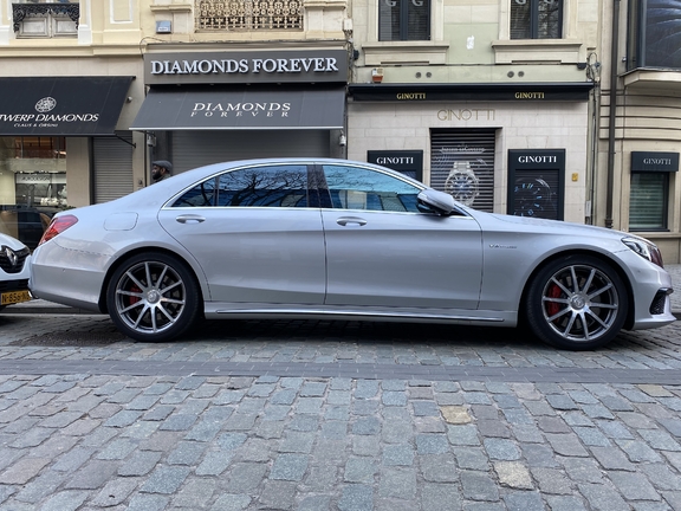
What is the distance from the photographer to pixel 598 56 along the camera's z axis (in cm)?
1175

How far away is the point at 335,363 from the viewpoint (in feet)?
13.7

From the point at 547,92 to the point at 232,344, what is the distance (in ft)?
30.9

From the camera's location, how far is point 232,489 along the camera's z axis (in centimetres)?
236

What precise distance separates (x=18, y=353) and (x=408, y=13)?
10.3m

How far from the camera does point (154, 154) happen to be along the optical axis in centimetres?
1197

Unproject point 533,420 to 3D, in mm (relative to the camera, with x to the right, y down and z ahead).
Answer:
(1053, 898, 3083)

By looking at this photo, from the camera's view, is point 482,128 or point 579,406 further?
point 482,128

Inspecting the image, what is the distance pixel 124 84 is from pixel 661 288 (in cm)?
1073

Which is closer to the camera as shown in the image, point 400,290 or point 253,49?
point 400,290

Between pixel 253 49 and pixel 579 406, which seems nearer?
pixel 579 406

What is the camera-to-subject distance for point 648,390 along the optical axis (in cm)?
359

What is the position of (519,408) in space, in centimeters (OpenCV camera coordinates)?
(103, 88, 325)

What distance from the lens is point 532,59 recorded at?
11.6 meters

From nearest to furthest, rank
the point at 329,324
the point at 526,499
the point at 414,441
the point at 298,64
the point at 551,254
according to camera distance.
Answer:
1. the point at 526,499
2. the point at 414,441
3. the point at 551,254
4. the point at 329,324
5. the point at 298,64

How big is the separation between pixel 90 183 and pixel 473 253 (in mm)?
10013

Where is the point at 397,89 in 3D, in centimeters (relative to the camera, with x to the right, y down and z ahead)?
(118, -342, 1163)

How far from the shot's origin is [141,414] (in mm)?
3145

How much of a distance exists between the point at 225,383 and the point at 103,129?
8.72 metres

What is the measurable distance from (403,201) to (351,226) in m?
0.50

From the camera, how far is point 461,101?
11.7 meters

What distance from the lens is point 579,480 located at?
7.97 feet

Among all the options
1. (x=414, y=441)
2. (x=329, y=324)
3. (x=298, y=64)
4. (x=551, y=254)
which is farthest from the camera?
(x=298, y=64)
